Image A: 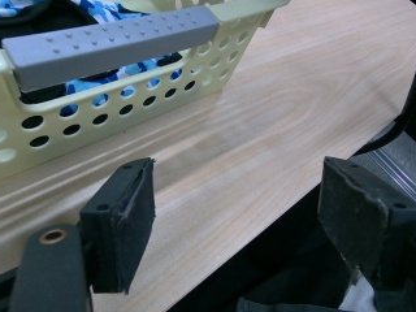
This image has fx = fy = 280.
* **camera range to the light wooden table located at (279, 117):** 223 mm
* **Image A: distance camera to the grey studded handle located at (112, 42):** 93 mm
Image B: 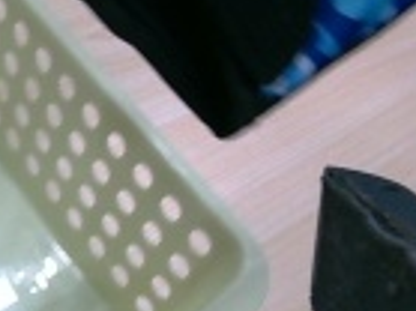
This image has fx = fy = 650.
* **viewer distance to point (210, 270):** 217 mm
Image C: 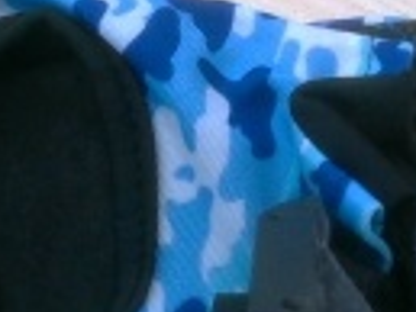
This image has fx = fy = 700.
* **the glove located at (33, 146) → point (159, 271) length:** 39 mm
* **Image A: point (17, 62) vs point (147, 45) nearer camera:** Point (17, 62)
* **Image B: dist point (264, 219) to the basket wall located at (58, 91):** 140 mm
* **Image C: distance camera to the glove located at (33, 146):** 130 mm
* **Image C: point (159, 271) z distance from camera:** 106 mm
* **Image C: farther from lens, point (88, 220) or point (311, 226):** Point (88, 220)
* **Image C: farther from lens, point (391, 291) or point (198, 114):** Point (198, 114)
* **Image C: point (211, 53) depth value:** 123 mm
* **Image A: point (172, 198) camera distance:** 160 mm
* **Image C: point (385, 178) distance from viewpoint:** 86 mm
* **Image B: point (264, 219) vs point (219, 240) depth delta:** 127 mm
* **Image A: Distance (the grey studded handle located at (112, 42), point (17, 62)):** 28 mm
